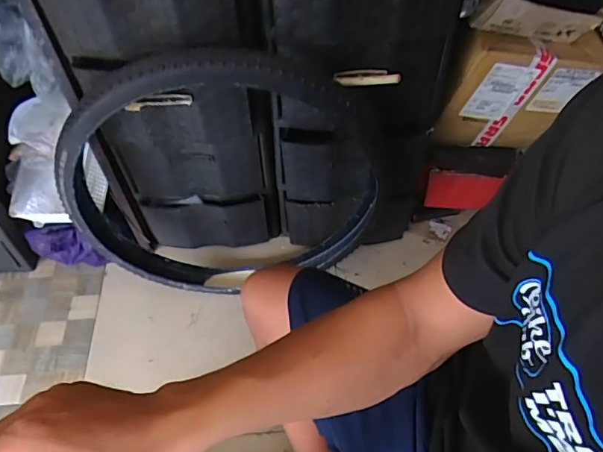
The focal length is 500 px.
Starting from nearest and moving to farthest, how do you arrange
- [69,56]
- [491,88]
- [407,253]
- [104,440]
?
[104,440] → [69,56] → [491,88] → [407,253]

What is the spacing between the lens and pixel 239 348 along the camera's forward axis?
120.7 cm

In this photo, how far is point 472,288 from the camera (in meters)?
0.354

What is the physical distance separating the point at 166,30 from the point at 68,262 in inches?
27.96

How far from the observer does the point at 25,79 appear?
1098 millimetres

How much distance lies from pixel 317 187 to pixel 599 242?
34.83 inches

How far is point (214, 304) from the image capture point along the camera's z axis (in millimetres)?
1243

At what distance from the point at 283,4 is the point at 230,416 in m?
0.648

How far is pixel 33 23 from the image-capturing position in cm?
82.5

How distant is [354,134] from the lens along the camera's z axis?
3.226 feet

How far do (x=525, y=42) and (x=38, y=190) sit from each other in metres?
1.099

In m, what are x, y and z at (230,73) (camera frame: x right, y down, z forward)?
(-0.112, -0.240, 0.791)

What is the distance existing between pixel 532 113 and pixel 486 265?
2.922 feet

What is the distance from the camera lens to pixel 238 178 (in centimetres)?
116.9

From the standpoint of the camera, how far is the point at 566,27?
0.971m

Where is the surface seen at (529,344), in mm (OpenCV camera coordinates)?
(141, 74, 311)

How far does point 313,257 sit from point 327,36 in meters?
0.563

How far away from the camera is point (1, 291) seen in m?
1.313

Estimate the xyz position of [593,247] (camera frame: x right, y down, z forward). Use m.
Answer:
(0.148, 0.011, 0.255)

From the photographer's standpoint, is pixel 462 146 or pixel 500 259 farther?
pixel 462 146

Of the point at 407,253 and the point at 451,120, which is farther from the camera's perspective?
the point at 407,253

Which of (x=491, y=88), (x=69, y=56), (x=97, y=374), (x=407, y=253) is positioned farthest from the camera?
(x=407, y=253)

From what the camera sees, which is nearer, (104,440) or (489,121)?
(104,440)
